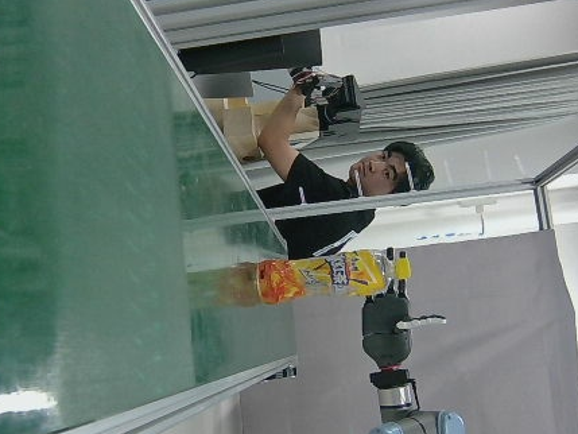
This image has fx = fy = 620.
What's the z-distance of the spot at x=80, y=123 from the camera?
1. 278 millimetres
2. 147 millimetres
1
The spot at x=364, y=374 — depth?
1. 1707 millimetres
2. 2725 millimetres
1
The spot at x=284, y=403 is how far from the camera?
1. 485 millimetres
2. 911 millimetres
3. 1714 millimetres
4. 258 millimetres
3
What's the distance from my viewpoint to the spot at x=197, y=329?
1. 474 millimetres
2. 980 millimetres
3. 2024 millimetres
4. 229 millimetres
1
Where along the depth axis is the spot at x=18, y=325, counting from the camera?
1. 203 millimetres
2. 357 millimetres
1
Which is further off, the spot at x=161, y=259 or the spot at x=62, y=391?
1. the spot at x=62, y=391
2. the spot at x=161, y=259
2
